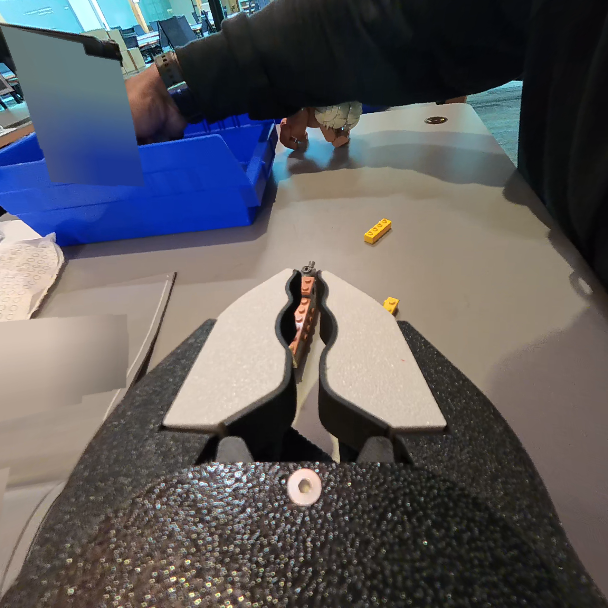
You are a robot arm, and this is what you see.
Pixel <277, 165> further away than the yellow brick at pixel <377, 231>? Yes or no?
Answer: yes
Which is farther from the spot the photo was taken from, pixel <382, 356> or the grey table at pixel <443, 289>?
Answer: The grey table at pixel <443, 289> is the more distant one.
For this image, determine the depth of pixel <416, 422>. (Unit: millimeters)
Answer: 64 millimeters, roughly.
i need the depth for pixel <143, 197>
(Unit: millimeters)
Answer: Estimated at 297 millimeters.
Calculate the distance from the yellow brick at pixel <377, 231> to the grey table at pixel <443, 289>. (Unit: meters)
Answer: I'd say 0.086 meters.
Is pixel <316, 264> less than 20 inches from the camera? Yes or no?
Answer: yes
